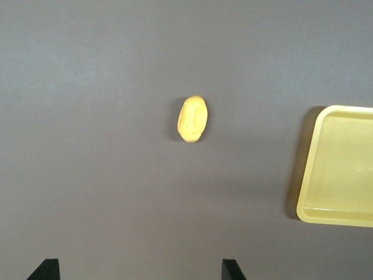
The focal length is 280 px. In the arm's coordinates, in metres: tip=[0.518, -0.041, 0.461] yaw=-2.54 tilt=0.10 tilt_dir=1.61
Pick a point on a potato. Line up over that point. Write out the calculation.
Potato: at (192, 118)
Spot straight below the gripper: (164, 166)
Error right in the picture ≈ 0.057 m
Error up in the picture ≈ 0.103 m
Picture right, in the arm's axes = (cos(yaw), sin(yaw)) = (cos(-2.54), sin(-2.54)) = (-0.824, -0.566)
Picture up, in the arm's axes = (-sin(yaw), cos(yaw)) = (0.566, -0.824)
Move = error right · picture right + error up · picture up = 0.057 · (-0.824, -0.566) + 0.103 · (0.566, -0.824) = (0.011, -0.117) m
Target = tip + move = (0.518, -0.041) + (0.011, -0.117) = (0.529, -0.158) m
Distance to move = √(0.011² + (-0.117)²) = 0.118 m
Lined up to begin with (within 0.02 m)? 0.118 ≥ 0.02, so no
